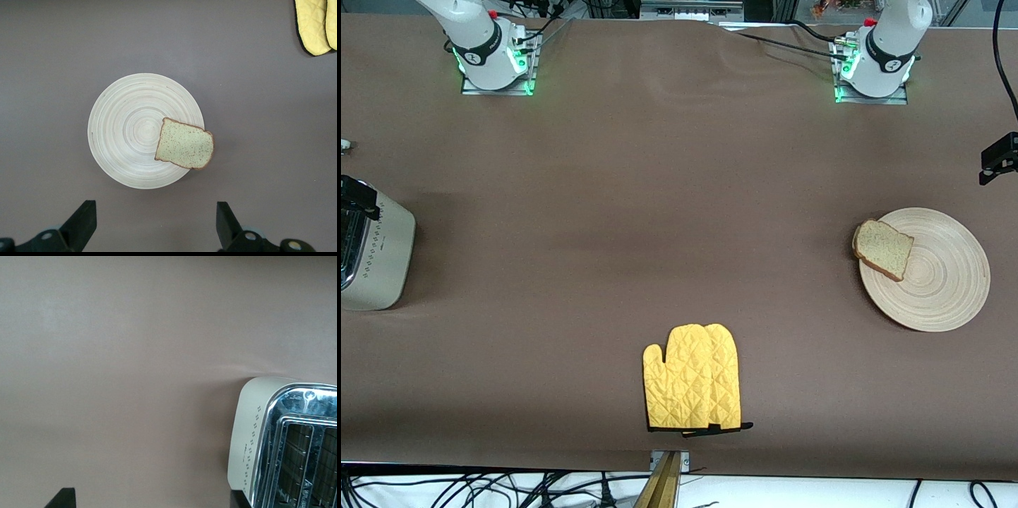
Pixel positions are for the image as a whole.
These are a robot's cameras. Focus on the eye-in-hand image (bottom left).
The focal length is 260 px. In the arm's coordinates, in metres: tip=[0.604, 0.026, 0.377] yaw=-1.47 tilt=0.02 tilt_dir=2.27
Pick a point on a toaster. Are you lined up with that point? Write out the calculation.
Toaster: pixel (299, 452)
Spot straight below the gripper: (168, 406)
Gap right in the image ~ 0.194 m
Gap up in the image ~ -0.046 m
Image right, in the arm's axes = (cos(yaw), sin(yaw)) = (cos(-1.47), sin(-1.47)) = (0.101, -0.995)
Image up, in the arm's axes = (-sin(yaw), cos(yaw)) = (0.995, 0.101)
Move = gap right * image right + gap up * image up = 0.194 * (0.101, -0.995) + (-0.046) * (0.995, 0.101) = (-0.026, -0.198) m
Goal = tip + move = (0.604, 0.026) + (-0.026, -0.198) = (0.578, -0.172) m
Distance to move = sqrt((-0.026)**2 + (-0.198)**2) = 0.200 m
Lined up (within 0.02 m)? 0.200 >= 0.02, so no
